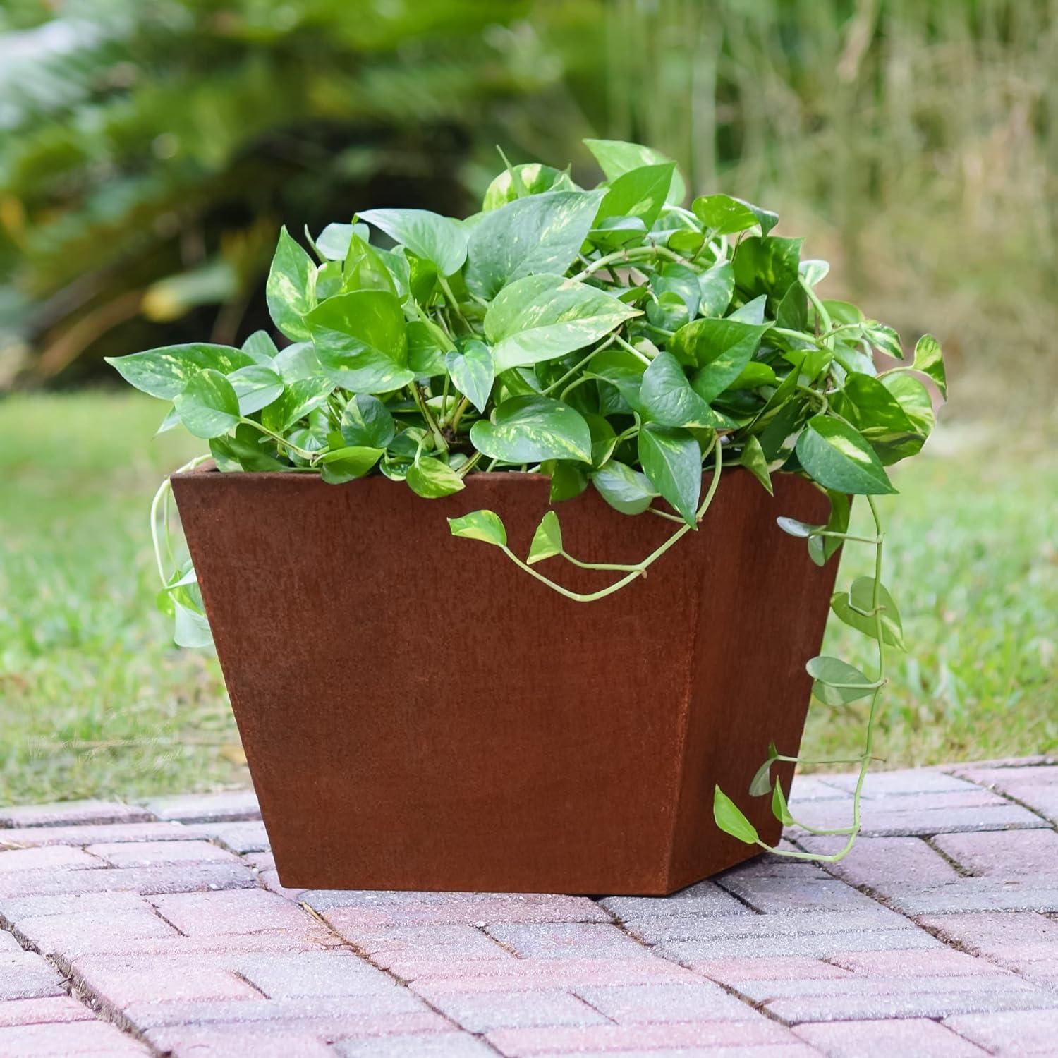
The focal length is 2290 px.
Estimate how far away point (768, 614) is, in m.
2.25
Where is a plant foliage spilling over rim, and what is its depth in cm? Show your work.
Position in the image: (567, 374)
Edge pixels: (116, 362), (929, 419)
Size in pixels = sqrt((929 - 116)^2 + (419 - 362)^2) = 815 px
Real size: about 76.6 cm
Distance from the camera = focal length * real size / size in pixels = 2290 * 76.6 / 815 = 215.2 cm
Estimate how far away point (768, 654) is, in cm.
227.2
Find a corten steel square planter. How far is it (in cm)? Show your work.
Position in the image: (501, 680)
Edge pixels: (220, 654), (807, 702)
Size in pixels = sqrt((807 - 220)^2 + (702 - 654)^2) = 589 px
Real size: about 56.5 cm
Distance from the camera = focal length * real size / size in pixels = 2290 * 56.5 / 589 = 219.7 cm
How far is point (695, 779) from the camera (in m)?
2.20
